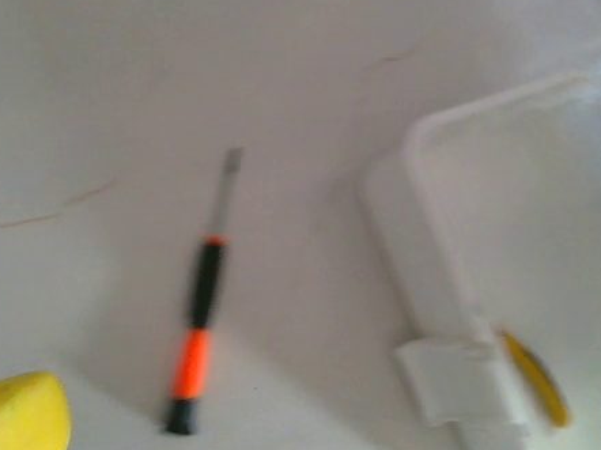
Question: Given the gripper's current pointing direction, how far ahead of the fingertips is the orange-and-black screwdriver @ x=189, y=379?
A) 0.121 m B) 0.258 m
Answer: A

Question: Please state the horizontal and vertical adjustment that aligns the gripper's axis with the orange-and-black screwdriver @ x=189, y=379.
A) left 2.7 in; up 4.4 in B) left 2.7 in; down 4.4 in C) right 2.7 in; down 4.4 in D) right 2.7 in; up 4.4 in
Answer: B

